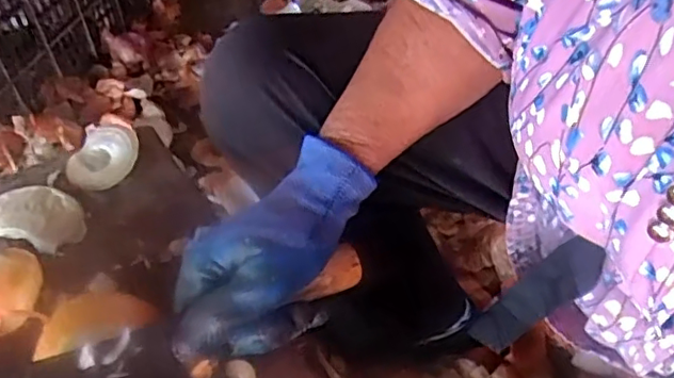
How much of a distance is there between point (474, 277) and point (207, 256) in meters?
0.468

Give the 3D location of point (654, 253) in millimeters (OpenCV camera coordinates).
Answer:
(136, 28, 262)

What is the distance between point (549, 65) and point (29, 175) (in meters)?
0.373

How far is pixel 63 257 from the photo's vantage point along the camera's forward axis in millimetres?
422

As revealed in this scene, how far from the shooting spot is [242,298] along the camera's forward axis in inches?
12.98

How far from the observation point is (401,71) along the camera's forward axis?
1.232 feet

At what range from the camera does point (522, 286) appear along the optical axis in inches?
16.12

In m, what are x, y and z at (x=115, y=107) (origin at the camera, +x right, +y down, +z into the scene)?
(-0.297, -0.110, 0.836)

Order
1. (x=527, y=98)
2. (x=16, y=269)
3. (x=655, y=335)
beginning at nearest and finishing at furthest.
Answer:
1. (x=527, y=98)
2. (x=655, y=335)
3. (x=16, y=269)

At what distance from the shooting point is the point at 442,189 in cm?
44.8

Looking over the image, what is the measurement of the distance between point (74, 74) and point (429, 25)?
59.7 centimetres

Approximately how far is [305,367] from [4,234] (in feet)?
0.746

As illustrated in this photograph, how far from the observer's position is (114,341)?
0.315 m

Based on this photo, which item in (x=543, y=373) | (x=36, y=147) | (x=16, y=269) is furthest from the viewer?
(x=36, y=147)

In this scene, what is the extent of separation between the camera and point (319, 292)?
378 millimetres

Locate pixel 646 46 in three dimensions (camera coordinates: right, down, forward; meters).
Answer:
(0.121, -0.056, 0.239)

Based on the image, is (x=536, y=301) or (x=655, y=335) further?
(x=536, y=301)

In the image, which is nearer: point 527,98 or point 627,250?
point 627,250

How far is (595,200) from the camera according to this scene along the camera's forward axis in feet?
0.948

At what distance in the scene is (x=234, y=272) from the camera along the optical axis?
0.338m

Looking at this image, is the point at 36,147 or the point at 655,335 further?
the point at 36,147

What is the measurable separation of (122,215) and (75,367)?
162 millimetres

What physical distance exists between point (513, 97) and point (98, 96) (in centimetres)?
64.0
